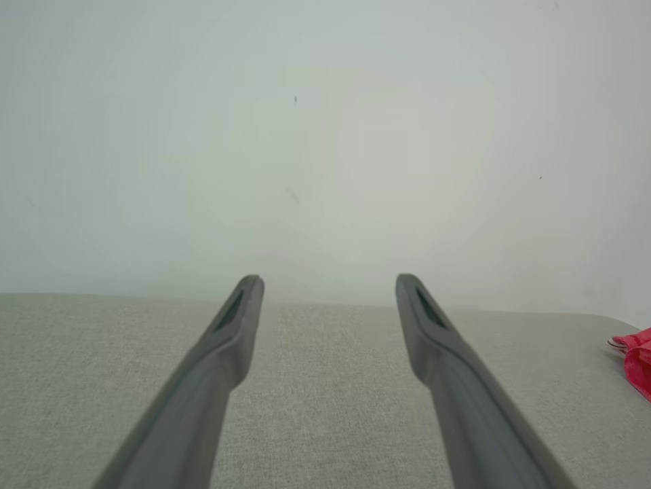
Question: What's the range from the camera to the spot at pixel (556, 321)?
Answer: 51.4 centimeters

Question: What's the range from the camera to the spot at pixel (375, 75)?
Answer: 58.8 centimeters

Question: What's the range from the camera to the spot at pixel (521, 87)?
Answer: 65.9 centimeters

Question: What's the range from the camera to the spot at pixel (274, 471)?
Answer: 20.2 centimeters

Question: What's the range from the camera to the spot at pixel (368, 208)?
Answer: 66.6 centimeters

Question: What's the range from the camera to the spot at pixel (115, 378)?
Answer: 24.9 centimeters

